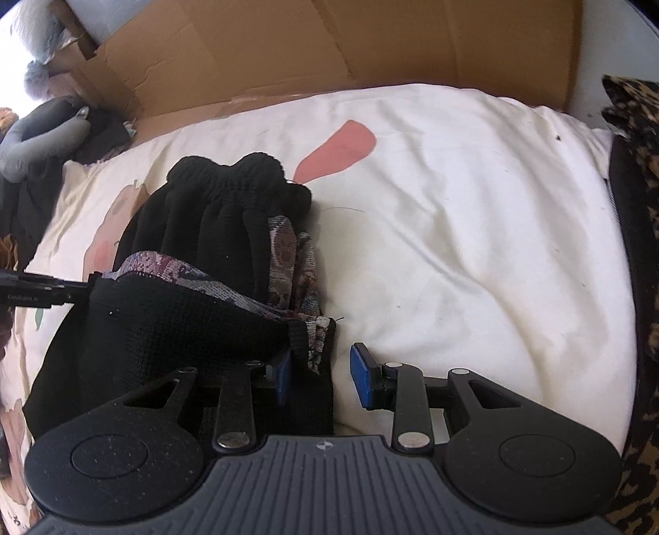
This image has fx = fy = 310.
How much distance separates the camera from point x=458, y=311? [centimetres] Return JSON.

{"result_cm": 15.4}

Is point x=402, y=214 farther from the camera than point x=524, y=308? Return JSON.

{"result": true}

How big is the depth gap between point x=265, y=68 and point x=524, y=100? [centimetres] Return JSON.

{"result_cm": 10.5}

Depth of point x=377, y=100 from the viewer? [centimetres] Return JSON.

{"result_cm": 25.4}

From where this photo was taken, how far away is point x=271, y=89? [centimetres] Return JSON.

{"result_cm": 34.3}

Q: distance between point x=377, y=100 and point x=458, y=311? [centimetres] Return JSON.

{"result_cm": 21.5}

